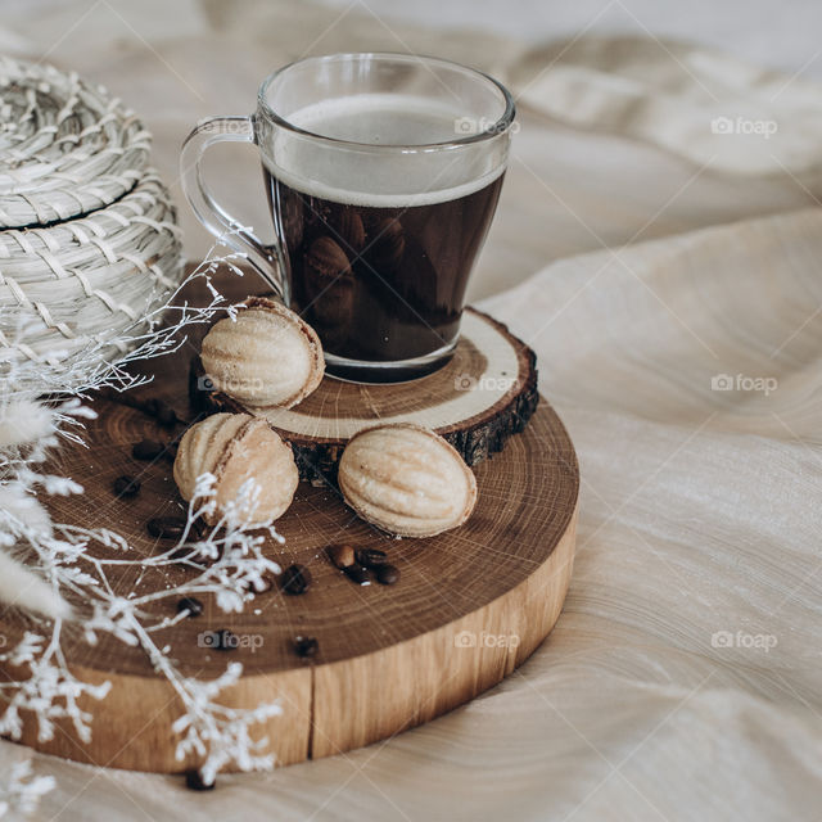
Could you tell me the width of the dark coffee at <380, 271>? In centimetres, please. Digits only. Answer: 5.9
